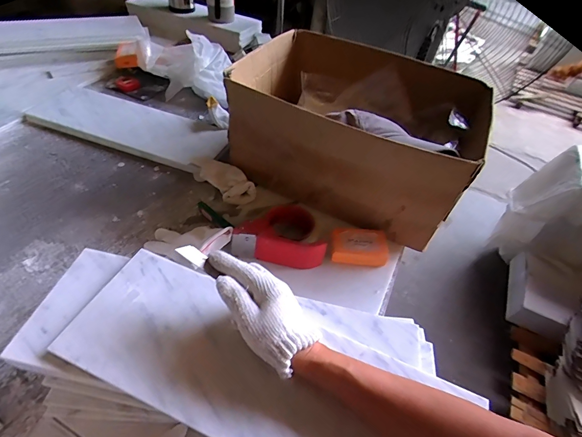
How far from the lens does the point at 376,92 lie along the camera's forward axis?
0.77 meters

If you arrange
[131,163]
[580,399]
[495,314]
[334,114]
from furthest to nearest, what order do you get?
[495,314]
[580,399]
[131,163]
[334,114]

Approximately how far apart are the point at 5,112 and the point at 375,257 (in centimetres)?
88.7

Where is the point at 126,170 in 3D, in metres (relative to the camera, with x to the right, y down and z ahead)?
(-0.342, -0.099, 0.705)

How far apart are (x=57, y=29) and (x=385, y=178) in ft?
3.70

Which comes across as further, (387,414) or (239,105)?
(239,105)

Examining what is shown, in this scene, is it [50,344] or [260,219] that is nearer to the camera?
[50,344]

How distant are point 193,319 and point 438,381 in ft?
0.94

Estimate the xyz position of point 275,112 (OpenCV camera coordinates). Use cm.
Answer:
(-2.5, -17.3, 55.2)

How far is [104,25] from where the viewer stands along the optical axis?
3.503 feet

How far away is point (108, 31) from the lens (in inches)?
41.64

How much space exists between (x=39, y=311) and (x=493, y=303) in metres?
1.47

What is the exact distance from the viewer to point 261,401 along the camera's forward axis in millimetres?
346

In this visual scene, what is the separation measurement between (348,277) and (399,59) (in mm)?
494

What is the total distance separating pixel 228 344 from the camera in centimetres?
38.4

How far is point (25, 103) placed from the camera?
2.679ft

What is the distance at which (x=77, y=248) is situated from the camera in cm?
56.8

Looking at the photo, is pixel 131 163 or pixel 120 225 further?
pixel 131 163

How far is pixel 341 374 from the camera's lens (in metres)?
0.33

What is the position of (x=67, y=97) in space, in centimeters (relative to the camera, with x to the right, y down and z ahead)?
(-56.1, -30.3, 84.9)

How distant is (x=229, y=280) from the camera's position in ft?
1.17

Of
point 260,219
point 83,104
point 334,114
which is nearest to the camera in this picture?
point 260,219

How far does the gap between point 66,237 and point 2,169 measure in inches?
9.54
